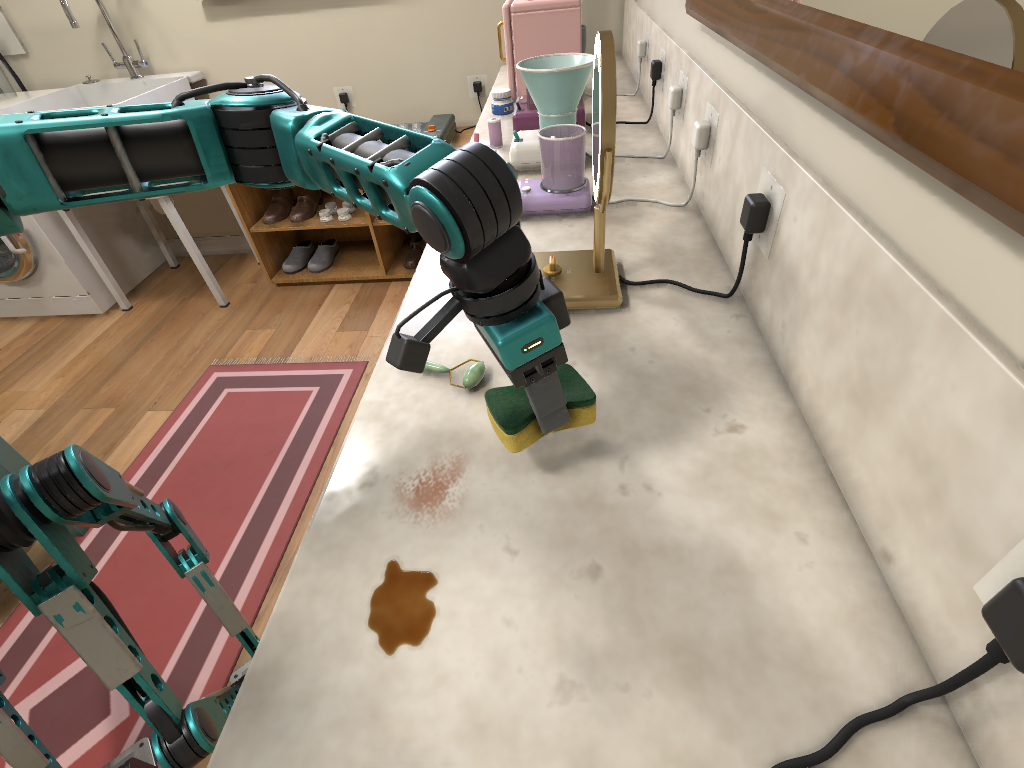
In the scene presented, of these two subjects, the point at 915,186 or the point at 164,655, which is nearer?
the point at 915,186

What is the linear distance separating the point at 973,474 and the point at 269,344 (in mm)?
2235

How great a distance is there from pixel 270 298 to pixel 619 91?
1.759m

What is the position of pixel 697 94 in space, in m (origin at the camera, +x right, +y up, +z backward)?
(0.340, 0.531, -0.937)

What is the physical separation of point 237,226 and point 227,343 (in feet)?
3.015

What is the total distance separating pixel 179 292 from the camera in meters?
2.537

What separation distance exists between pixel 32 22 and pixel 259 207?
44.75 inches

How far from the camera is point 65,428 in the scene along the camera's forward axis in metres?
1.833

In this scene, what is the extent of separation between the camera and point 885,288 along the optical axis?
397mm

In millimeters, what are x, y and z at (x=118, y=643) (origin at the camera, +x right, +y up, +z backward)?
(-488, -322, -634)

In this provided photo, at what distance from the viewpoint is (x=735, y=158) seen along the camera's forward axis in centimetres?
73.7

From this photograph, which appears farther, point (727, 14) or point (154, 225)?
point (154, 225)

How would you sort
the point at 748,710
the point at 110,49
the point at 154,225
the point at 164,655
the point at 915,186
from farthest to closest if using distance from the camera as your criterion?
the point at 154,225 > the point at 110,49 > the point at 164,655 > the point at 915,186 > the point at 748,710

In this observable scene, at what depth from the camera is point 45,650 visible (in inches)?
48.02

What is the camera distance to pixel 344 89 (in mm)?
2251

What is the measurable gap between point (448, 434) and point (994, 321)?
17.87 inches

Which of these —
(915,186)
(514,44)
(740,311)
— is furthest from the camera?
(514,44)

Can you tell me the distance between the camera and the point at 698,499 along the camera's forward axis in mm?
475

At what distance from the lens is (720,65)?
83.7 cm

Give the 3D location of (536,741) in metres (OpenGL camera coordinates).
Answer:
(0.017, -0.241, -0.344)

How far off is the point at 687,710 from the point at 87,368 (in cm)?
258.3

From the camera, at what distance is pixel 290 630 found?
41.5cm

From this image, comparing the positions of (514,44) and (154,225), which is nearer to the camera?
(514,44)
